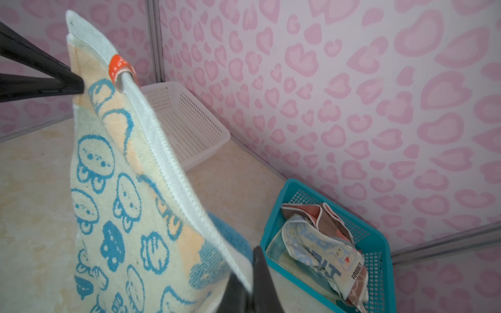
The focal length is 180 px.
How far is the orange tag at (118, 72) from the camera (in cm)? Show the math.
Real size ≈ 1.6 cm
Edge pixels: (110, 77), (131, 66)
Apparent size = √((131 - 110)² + (77 - 66)²) = 24 px
Distance from the camera = focal length × real size / apparent size = 180 × 1.6 / 24 = 12.0 cm
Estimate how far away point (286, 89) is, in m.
0.55
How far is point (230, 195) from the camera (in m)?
0.59
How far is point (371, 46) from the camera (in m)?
0.39
